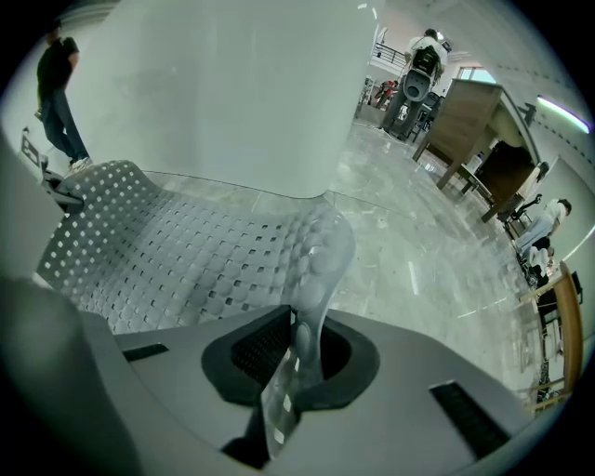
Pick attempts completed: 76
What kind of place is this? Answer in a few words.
A large indoor room with a shiny tiled floor
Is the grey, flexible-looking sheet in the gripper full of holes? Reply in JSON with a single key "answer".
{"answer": "yes"}
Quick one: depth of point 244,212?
26.6 cm
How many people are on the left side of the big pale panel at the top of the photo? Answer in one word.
One
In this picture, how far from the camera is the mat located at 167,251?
18.9 cm
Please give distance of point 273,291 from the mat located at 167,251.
19.5 cm
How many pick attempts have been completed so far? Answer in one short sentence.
So far, 76 pick attempts have been completed.
